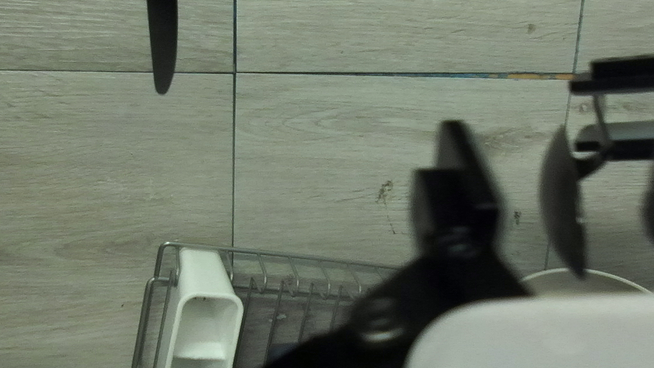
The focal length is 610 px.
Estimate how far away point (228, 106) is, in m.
0.477
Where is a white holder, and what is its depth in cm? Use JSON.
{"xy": [203, 317], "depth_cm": 41.8}
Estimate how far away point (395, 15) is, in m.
0.494
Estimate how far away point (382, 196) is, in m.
0.529
